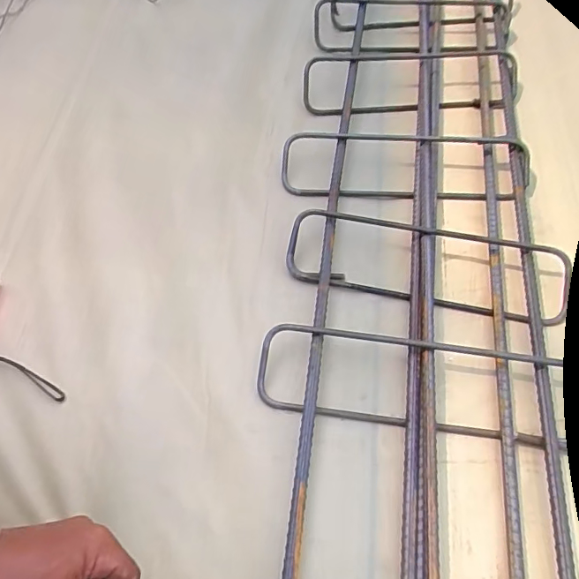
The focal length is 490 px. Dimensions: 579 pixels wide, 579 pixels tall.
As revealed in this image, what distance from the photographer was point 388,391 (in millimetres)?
483

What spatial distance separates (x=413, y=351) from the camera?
47.8 cm

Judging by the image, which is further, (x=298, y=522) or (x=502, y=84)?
(x=502, y=84)

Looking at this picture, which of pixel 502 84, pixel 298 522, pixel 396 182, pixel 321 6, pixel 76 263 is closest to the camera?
pixel 298 522

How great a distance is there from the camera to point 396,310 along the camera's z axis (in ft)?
1.741

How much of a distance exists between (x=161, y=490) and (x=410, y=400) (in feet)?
0.799

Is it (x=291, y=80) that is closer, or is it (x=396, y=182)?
(x=396, y=182)

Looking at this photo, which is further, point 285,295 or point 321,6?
point 321,6

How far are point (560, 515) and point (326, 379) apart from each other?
22.3 cm

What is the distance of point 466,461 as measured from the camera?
445mm

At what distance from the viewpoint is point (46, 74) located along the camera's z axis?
850mm

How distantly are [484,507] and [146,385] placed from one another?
34.1cm

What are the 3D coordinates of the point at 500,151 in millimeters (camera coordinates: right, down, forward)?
(275, -180, 641)

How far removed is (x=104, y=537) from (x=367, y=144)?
1.733 ft

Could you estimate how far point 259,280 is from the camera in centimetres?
57.0

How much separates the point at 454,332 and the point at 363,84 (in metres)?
0.445

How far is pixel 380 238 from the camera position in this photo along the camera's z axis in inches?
22.87

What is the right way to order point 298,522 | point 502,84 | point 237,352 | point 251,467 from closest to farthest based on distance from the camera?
point 298,522 → point 251,467 → point 237,352 → point 502,84

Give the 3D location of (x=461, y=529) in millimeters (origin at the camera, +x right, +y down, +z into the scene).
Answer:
(144, 201, 414)

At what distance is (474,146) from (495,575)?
1.600ft

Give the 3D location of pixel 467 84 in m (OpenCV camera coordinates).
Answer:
(0.270, -0.312, 0.749)

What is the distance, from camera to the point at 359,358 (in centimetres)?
50.3

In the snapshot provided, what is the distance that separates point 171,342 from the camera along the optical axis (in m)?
0.539
